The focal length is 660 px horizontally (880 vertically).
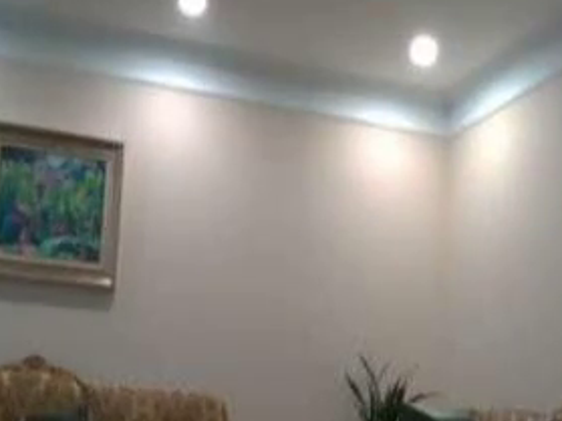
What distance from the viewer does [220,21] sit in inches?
147.37

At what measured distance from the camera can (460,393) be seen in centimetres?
388.6

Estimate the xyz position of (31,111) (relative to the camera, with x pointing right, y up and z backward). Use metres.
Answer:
(-1.434, 0.426, -3.600)

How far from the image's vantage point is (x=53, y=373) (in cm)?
329.2

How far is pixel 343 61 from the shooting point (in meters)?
4.149

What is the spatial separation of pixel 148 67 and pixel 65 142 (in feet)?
2.012

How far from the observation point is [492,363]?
3.889 m

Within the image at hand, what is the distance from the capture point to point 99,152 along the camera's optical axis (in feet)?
12.098

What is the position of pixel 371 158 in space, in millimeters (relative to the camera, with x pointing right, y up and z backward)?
(577, 260, -4353)

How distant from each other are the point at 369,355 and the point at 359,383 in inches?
5.86

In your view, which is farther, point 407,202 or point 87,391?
point 407,202

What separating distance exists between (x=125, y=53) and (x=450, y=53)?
195.8 cm

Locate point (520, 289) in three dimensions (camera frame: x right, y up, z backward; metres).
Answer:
(1.305, -0.322, -3.746)

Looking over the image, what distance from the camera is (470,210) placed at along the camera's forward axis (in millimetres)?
4242

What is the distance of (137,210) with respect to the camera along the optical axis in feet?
12.293

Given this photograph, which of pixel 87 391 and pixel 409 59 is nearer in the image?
pixel 87 391

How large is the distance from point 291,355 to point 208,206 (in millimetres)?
836

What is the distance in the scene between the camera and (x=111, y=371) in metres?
3.560

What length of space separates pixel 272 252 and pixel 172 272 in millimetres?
637

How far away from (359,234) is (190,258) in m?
1.116
